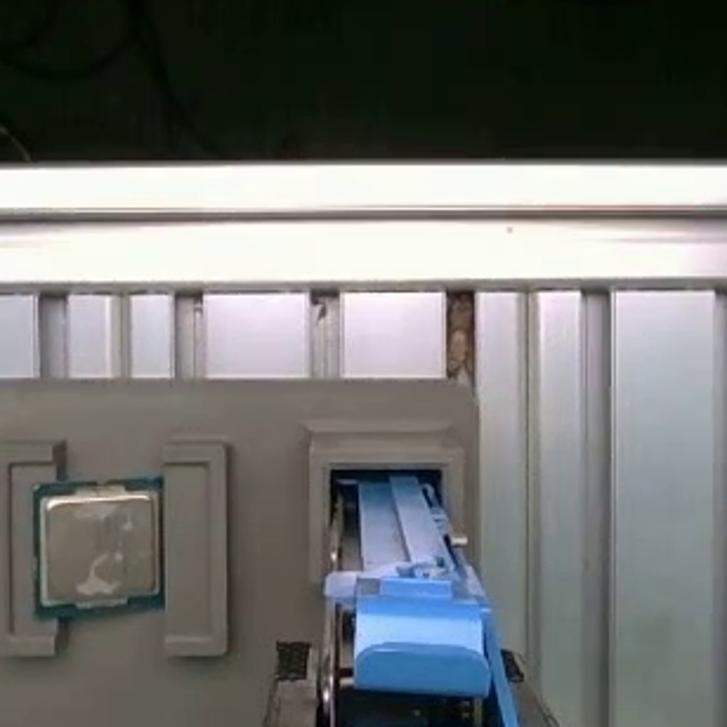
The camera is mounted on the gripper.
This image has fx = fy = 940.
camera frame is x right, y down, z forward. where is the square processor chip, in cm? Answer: (-7.0, 6.1, 25.5)
